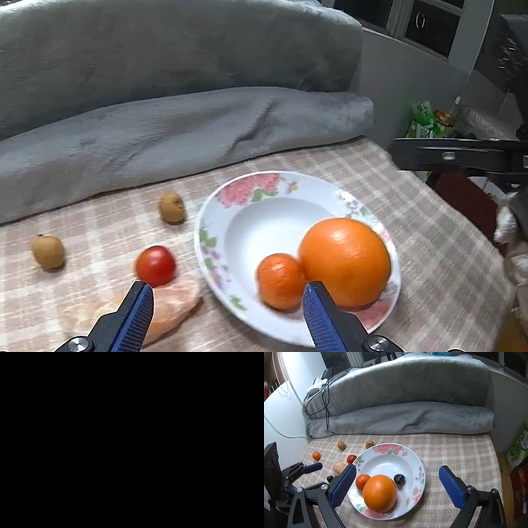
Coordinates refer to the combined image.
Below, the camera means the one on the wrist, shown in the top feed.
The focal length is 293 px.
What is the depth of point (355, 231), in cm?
19.3
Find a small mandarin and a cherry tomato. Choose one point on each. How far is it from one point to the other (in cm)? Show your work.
Small mandarin: at (280, 280), depth ≈ 19.0 cm
Cherry tomato: at (154, 264), depth ≈ 20.5 cm
Difference in the image plane ≈ 8.8 cm
Depth difference = 20.5 - 19.0 = 1.5 cm
Straight-line distance = √(difference in the image plane² + depth difference²) = √(8.8² + 1.5²) = 8.9 cm
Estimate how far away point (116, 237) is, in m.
0.246
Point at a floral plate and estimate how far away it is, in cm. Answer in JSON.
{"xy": [272, 204], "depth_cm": 28.0}
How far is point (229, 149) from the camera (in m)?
0.332
